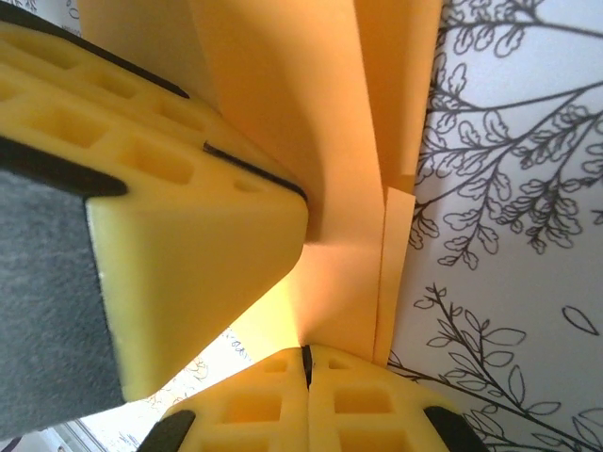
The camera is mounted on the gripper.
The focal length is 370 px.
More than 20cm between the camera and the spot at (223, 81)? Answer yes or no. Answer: no
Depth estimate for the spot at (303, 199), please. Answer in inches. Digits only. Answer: 2.8
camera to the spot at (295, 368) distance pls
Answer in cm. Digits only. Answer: 7.8
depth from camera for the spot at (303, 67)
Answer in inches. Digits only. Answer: 2.5
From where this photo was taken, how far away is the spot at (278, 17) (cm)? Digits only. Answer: 6.3
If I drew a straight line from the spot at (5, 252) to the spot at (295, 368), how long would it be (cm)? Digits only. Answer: 5.7
